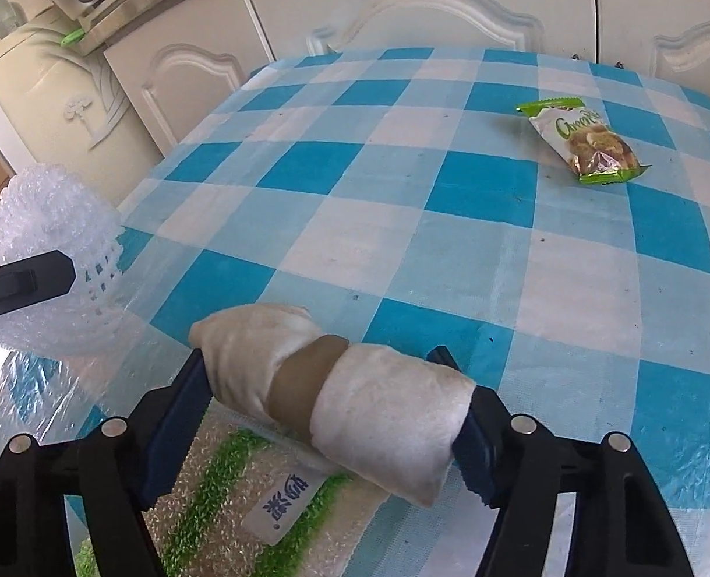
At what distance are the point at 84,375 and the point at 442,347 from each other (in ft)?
0.63

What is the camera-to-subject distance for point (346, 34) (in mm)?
350

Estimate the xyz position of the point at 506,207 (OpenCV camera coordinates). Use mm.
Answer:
(77, -39, 166)

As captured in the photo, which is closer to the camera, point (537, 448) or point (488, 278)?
point (537, 448)

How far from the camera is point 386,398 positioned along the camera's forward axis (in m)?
0.09

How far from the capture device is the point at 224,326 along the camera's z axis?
0.12 metres

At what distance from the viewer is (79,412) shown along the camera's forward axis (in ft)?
0.47

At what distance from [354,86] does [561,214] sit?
0.23m

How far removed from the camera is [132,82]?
0.52 meters

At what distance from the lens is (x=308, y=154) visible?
23.3 cm

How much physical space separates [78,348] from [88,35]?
0.69 m

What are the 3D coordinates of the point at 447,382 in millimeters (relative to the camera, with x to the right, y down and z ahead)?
(25, 26, 94)

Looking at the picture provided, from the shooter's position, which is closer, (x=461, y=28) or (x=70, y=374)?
(x=70, y=374)

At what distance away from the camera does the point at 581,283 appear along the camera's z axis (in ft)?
0.43

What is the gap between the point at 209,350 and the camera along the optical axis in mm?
110

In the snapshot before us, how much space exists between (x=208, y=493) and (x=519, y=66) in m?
0.38

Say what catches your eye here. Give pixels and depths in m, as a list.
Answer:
- green-striped cloth (233, 535): 0.084 m
- green snack wrapper (583, 144): 0.151 m
- brown core (305, 385): 0.098 m

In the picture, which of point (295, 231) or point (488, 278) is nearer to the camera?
point (488, 278)
